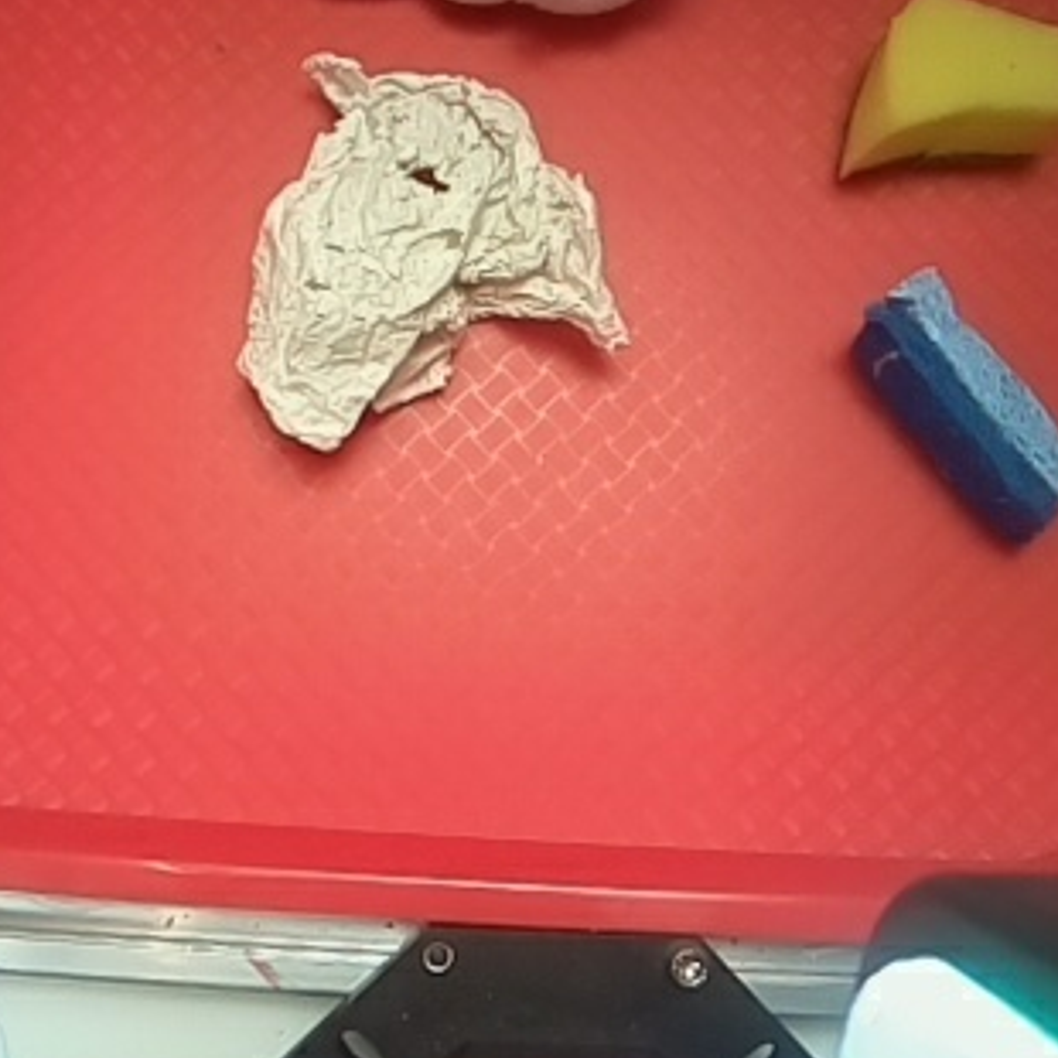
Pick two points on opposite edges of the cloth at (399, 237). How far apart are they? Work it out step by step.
True size: about 8.8 cm
Endpoints: (334, 56), (449, 374)
Size in pixels = sqrt((449 - 334)^2 + (374 - 56)^2) = 338 px
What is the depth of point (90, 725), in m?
0.280
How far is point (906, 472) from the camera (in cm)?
28.4
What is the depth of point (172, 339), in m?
0.288
